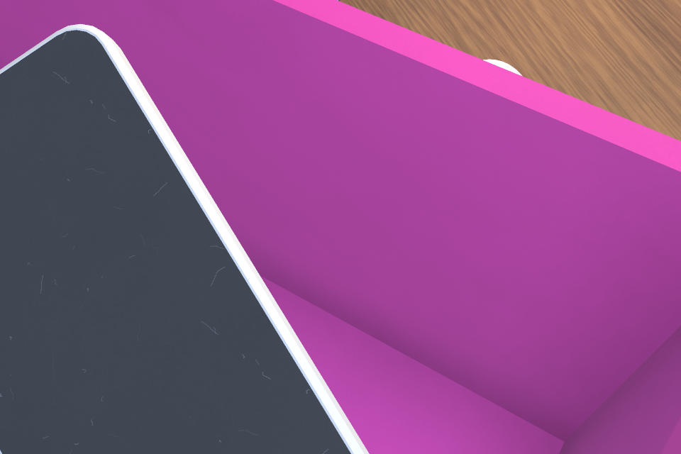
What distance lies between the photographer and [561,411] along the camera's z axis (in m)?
0.260

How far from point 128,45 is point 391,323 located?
139 mm

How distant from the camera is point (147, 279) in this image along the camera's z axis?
0.155 metres

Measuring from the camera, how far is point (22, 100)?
0.163 meters

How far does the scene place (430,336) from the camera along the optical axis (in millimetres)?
271

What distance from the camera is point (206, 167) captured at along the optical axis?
0.261 meters

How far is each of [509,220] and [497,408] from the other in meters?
0.127

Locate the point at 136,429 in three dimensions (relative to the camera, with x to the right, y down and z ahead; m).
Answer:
(-0.043, 0.043, 0.152)

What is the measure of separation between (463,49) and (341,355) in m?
0.188

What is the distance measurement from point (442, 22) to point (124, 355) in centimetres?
30.4

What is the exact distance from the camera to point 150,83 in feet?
0.764

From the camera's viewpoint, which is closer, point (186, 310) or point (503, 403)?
point (186, 310)

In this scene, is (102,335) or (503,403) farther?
(503,403)

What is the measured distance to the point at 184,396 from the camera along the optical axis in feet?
0.498

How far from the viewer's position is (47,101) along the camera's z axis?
16.2 centimetres

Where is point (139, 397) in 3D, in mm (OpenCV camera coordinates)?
(-42, 36, 153)

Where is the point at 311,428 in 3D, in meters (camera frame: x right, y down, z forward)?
(-0.006, 0.041, 0.148)

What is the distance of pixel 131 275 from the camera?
0.156m

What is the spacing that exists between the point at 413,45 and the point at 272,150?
75 millimetres

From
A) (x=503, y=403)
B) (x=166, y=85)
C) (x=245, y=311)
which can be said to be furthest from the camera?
(x=503, y=403)

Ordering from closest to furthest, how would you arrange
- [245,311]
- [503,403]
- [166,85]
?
1. [245,311]
2. [166,85]
3. [503,403]

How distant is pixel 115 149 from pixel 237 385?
0.190ft

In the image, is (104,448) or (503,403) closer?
(104,448)
